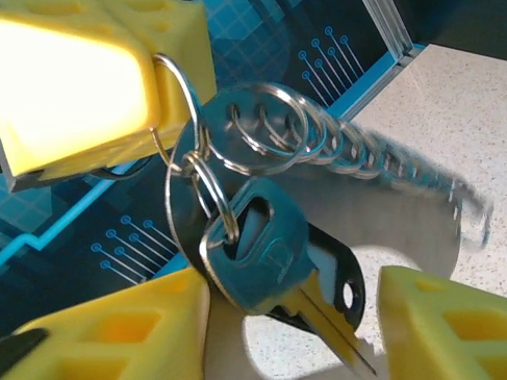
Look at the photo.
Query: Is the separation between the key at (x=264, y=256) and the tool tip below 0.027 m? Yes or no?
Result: yes
